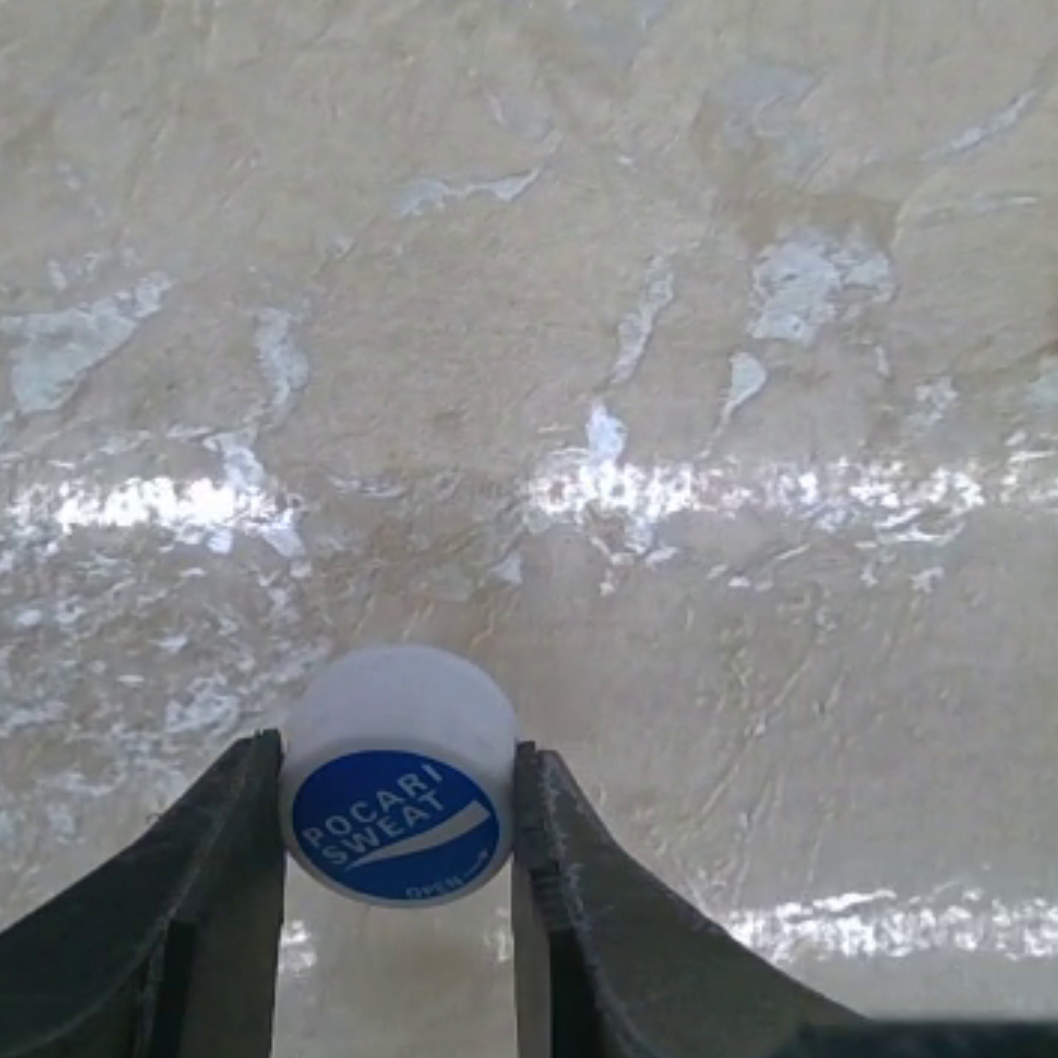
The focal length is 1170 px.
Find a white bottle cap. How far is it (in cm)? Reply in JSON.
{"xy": [398, 739], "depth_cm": 13.0}
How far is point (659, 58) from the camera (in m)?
0.189
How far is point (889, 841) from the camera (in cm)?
20.3
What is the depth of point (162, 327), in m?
0.193
